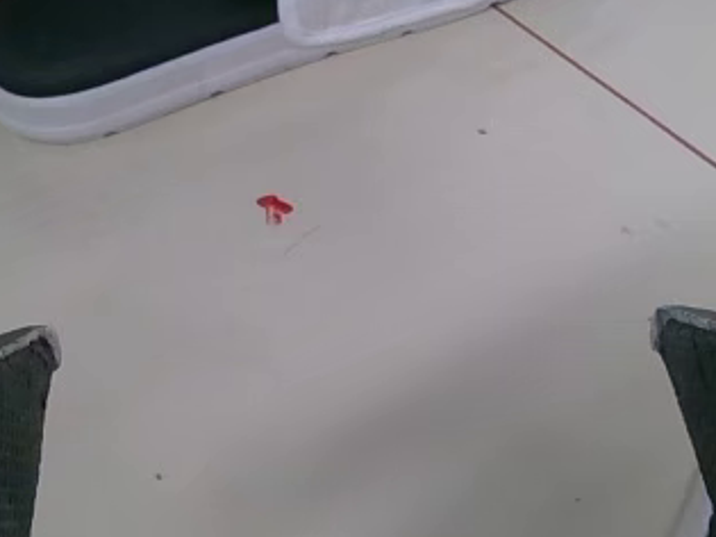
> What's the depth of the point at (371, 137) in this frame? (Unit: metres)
About 0.321 m
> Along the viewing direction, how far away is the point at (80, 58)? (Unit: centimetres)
About 31.4 cm
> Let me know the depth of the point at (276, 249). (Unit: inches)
About 11.3 in
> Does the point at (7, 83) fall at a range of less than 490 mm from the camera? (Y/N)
Y
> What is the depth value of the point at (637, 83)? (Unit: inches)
About 13.3 in
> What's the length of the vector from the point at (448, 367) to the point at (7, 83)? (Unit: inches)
About 7.3 in
